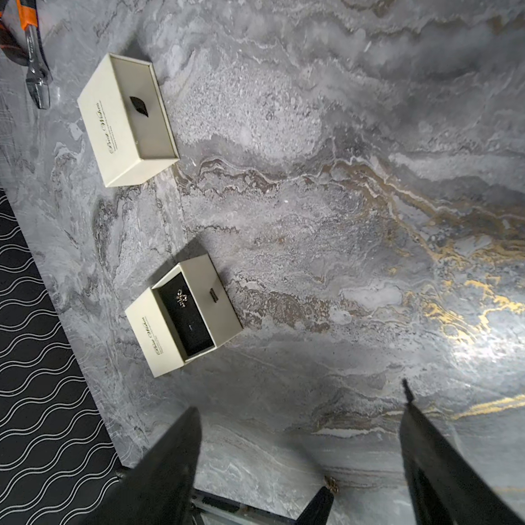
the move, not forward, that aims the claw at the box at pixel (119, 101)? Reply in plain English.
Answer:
Roughly 0.148 m to the left and 0.087 m up.
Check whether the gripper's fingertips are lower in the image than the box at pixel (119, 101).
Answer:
Yes.
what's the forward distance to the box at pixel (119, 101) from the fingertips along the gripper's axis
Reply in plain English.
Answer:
0.196 m along the approach axis.
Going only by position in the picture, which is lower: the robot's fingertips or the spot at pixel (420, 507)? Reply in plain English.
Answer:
The spot at pixel (420, 507) is lower in the picture.
